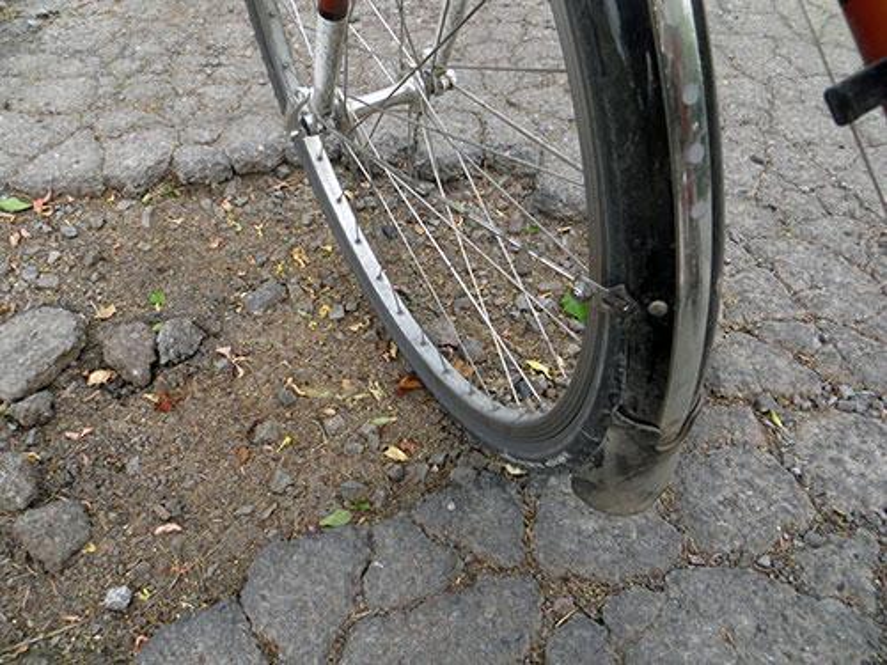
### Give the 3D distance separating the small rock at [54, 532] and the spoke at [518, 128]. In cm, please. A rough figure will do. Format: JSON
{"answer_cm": 67}

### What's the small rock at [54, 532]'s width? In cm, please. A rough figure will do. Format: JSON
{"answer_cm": 7}

